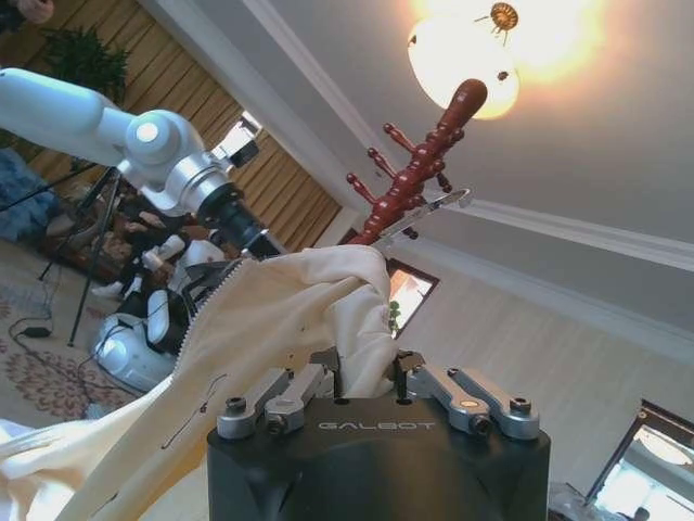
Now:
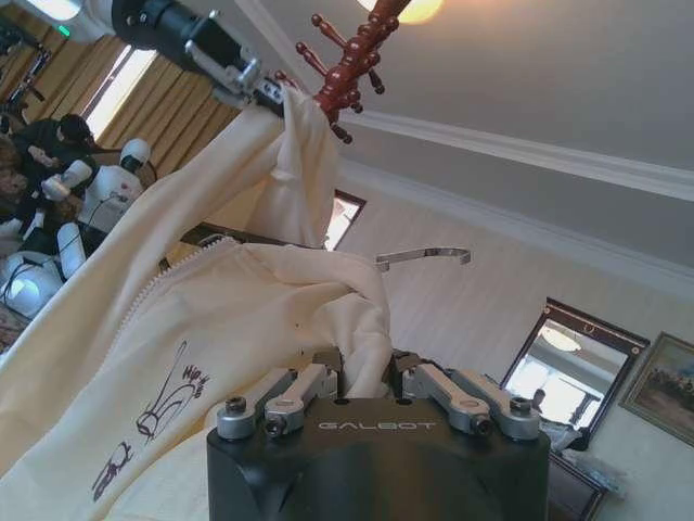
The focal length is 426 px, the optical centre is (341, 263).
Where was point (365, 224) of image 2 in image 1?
[439, 301]
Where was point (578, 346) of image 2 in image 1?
[688, 460]
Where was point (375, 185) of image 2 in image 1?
[450, 263]
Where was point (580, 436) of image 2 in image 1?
out of view
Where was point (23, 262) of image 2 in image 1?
[117, 323]
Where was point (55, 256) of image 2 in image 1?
[145, 320]
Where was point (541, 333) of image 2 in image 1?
[639, 439]
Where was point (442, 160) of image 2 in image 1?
[520, 242]
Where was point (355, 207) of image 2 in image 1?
[428, 285]
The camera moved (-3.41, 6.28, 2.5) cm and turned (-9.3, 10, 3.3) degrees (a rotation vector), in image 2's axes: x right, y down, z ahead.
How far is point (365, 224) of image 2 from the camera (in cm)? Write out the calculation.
Same point in image 1: (439, 301)
Lens distortion: small
With the camera's turn undone = (439, 301) rotated by (9.3, -10, -3.3) degrees = (363, 228)
Disparity in y = 228 − 224 = 4 px, too small to triangulate
Depth by eye ≈ 495.5 cm
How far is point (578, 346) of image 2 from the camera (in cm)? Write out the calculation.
Same point in image 1: (688, 460)
Lens distortion: small
With the camera's turn undone = (688, 460) rotated by (9.3, -10, -3.3) degrees = (572, 350)
Disparity in x = 572 − 578 = -6 px, too small to triangulate
Depth by eye ≈ 321.6 cm
